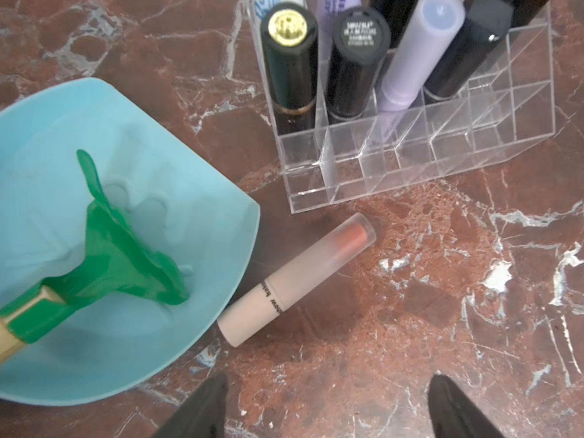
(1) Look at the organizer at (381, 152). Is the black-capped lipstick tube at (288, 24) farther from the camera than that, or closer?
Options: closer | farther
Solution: closer
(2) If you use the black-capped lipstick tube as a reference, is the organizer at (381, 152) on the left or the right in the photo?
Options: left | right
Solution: right
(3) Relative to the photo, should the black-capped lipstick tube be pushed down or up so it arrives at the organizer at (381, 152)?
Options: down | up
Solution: down
